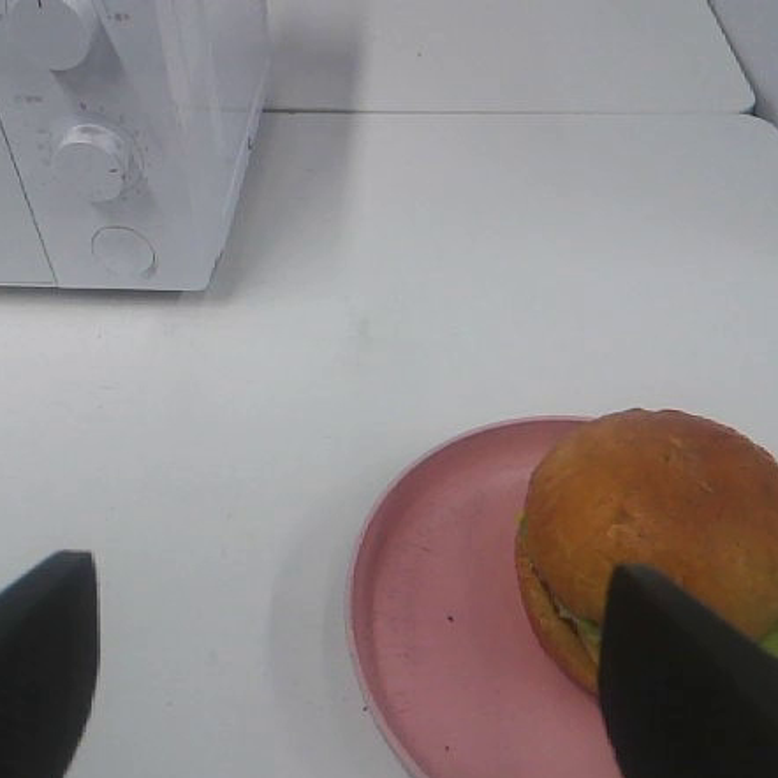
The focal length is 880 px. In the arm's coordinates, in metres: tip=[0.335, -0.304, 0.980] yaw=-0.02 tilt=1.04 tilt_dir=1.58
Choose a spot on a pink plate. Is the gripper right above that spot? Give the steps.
Pink plate: pixel (439, 643)
Where the gripper would land: below the picture
Gap right in the picture ≈ 0.032 m
Gap up in the picture ≈ 0.103 m
Picture right, in the arm's axes = (cos(yaw), sin(yaw)) = (cos(-0.02), sin(-0.02)) = (1.000, -0.020)
Picture up, in the arm's axes = (-sin(yaw), cos(yaw)) = (0.020, 1.000)
Move = gap right × picture right + gap up × picture up = 0.032 × (1.000, -0.020) + 0.103 × (0.020, 1.000) = (0.034, 0.102) m
New position = tip + move = (0.335, -0.304) + (0.034, 0.102) = (0.369, -0.202) m
Distance to move = √(0.034² + 0.102²) = 0.108 m
Lined up (within 0.02 m)? 0.108 ≥ 0.02, so no
